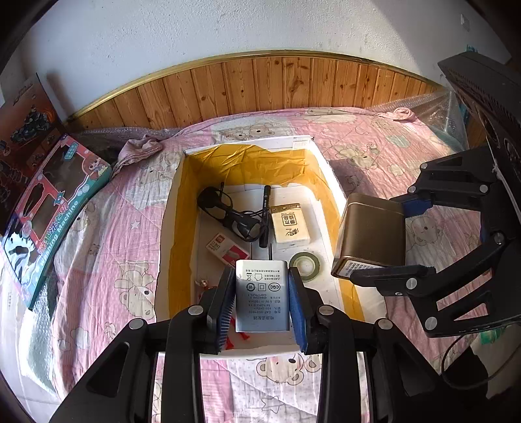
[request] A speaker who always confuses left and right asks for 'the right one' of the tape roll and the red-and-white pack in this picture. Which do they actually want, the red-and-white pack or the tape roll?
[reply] the red-and-white pack
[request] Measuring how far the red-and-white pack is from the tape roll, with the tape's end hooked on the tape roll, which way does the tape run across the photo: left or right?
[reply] left
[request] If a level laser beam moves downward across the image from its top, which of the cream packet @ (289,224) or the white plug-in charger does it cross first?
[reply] the cream packet
